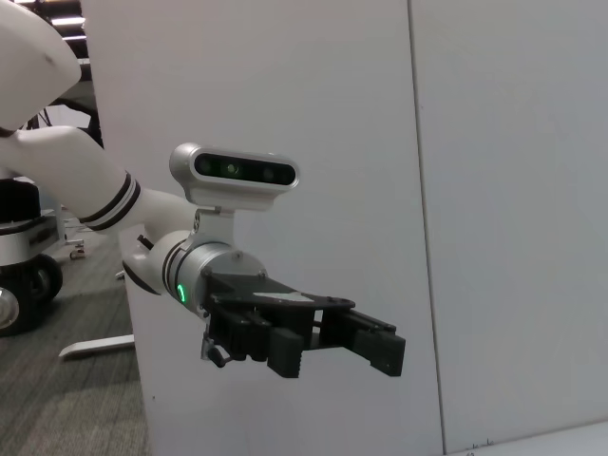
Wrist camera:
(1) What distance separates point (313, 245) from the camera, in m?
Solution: about 0.718 m
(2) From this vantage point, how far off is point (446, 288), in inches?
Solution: about 30.0 in
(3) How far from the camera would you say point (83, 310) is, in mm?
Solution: about 2901 mm
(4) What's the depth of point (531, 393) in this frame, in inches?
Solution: about 32.2 in
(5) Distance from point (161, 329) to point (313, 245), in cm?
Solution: about 21.0 cm
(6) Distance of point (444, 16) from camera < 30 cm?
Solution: no
